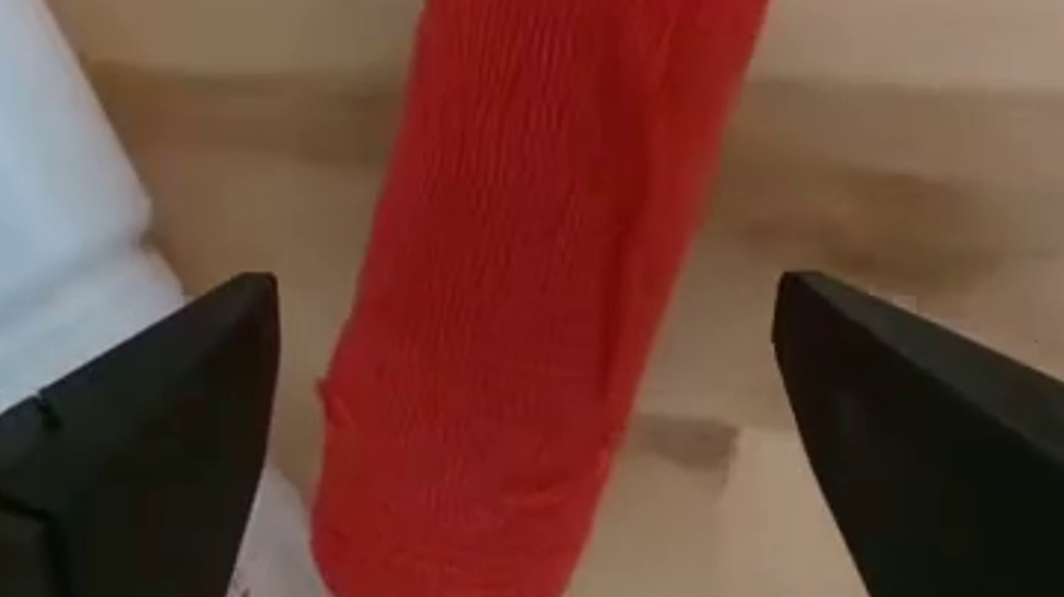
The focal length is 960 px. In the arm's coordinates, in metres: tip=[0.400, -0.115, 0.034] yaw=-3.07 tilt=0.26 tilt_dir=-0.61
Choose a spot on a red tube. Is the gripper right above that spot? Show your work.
Red tube: at (539, 196)
Where the gripper would land: (562, 298)
Error right in the picture ~ -0.003 m
Error up in the picture ~ 0.013 m
Picture right, in the arm's axes = (cos(yaw), sin(yaw)) = (cos(-3.07), sin(-3.07)) = (-0.997, -0.072)
Picture up, in the arm's axes = (-sin(yaw), cos(yaw)) = (0.072, -0.997)
Move = error right * picture right + error up * picture up = -0.003 * (-0.997, -0.072) + 0.013 * (0.072, -0.997) = (0.004, -0.013) m
New position = tip + move = (0.400, -0.115) + (0.004, -0.013) = (0.404, -0.128) m
Length of the move = sqrt(0.004**2 + (-0.013)**2) = 0.014 m
Lined up (within 0.02 m)? 0.014 < 0.02, so yes
